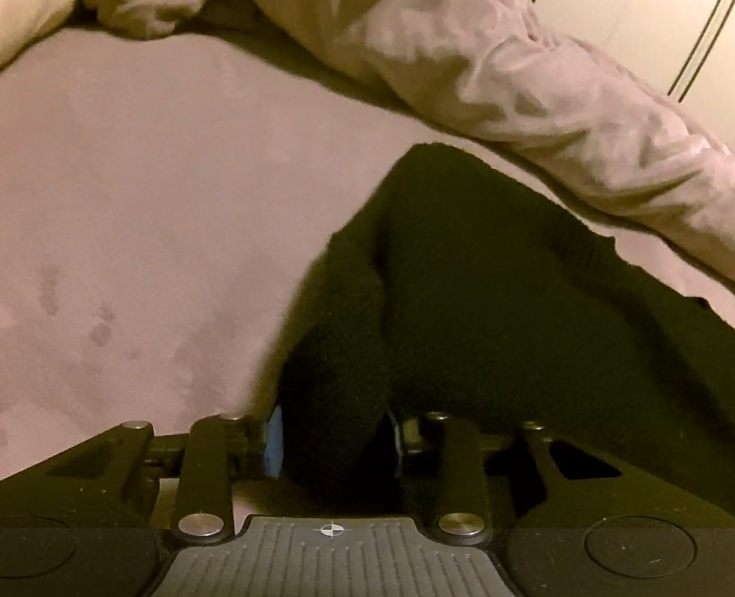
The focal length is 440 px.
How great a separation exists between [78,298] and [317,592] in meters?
0.20

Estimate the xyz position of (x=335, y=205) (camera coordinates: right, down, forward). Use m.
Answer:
(-0.021, -0.063, 0.295)

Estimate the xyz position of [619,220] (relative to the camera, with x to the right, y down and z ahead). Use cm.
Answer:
(29.8, -8.9, 45.4)

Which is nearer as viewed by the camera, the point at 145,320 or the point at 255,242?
the point at 145,320

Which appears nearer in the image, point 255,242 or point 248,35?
point 255,242

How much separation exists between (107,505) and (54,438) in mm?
118

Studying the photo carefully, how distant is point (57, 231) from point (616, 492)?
269 mm

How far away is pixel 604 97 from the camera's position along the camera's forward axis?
0.40 meters

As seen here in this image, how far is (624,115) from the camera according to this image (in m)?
0.40

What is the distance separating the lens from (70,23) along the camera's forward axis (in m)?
0.38

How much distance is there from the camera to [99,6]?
0.36 m

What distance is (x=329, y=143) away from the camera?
35.0cm

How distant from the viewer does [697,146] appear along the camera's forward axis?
40.5cm

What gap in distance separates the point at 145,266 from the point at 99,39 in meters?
0.37

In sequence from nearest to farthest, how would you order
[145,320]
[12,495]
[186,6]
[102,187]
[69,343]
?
[12,495] < [69,343] < [145,320] < [102,187] < [186,6]

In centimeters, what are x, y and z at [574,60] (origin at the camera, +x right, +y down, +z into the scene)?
(25.0, -27.6, 42.4)

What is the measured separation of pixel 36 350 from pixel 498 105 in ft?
1.43

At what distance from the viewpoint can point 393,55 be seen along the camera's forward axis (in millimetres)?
395

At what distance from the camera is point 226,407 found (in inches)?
7.06

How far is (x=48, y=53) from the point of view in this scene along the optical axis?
0.33m

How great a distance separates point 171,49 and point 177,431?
41.6cm

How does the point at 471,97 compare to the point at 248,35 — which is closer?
the point at 471,97

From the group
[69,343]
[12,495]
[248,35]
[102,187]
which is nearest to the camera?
[12,495]
